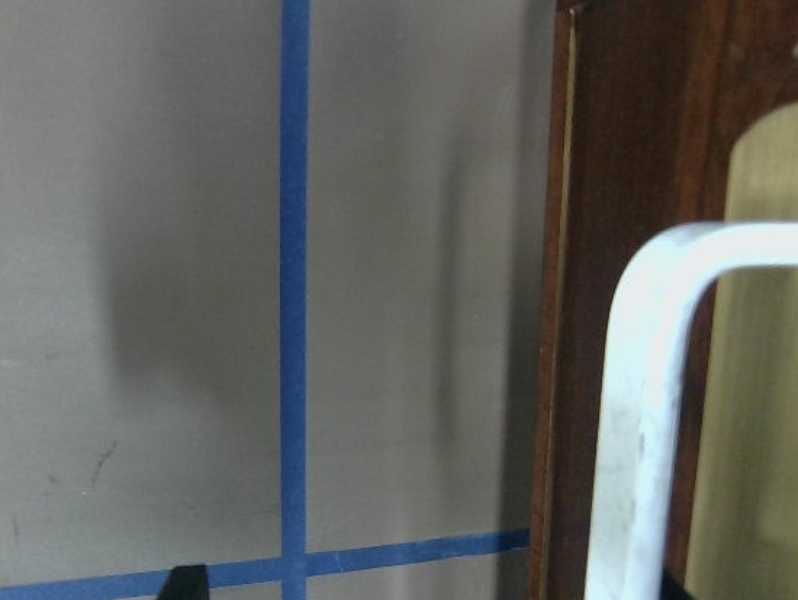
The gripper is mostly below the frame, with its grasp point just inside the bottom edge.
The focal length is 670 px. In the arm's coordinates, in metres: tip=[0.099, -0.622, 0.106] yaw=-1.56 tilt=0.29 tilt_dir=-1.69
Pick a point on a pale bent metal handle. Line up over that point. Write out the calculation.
Pale bent metal handle: at (663, 282)
Going straight down, the gripper lands at: (308, 441)
Gap right in the image: about 0.044 m
Gap up in the image: about 0.070 m
Image right, in the arm's axes = (cos(yaw), sin(yaw)) = (cos(-1.56), sin(-1.56)) = (0.011, -1.000)
Image up, in the arm's axes = (-sin(yaw), cos(yaw)) = (1.000, 0.011)
Move = gap right * image right + gap up * image up = 0.044 * (0.011, -1.000) + 0.070 * (1.000, 0.011) = (0.070, -0.043) m
Target = tip + move = (0.099, -0.622) + (0.070, -0.043) = (0.169, -0.665) m
Length of the move = sqrt(0.070^2 + (-0.043)^2) = 0.082 m
Lined up before moving (within 0.02 m)? 0.082 >= 0.02, so no
